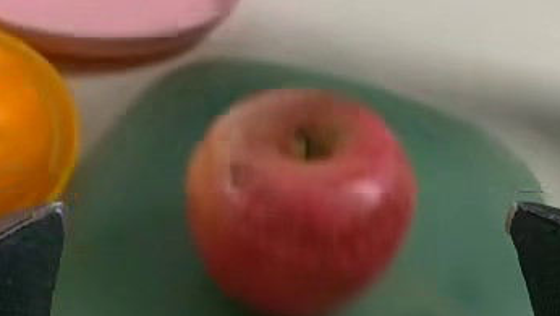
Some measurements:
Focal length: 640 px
the apple at column 300, row 175 width, estimated: 3.1 inches.
